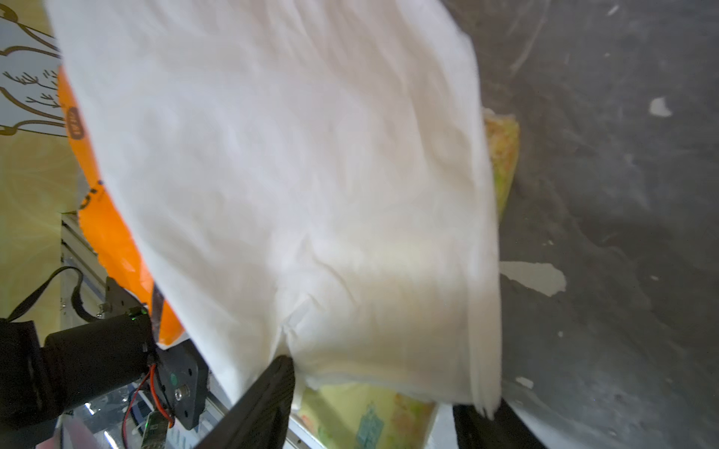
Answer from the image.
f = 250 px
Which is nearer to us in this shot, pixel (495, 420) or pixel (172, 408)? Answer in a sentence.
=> Comparing pixel (495, 420) with pixel (172, 408), the nearer to the camera is pixel (495, 420).
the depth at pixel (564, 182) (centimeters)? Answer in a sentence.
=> The depth at pixel (564, 182) is 10.0 cm.
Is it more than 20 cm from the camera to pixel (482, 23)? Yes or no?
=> no
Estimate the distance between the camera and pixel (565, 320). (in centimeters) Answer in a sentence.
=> The distance from the camera to pixel (565, 320) is 10.2 cm.
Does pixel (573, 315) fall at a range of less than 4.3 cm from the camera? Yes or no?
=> no
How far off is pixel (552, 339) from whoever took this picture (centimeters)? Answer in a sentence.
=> From the lens, pixel (552, 339) is about 10.4 cm away.
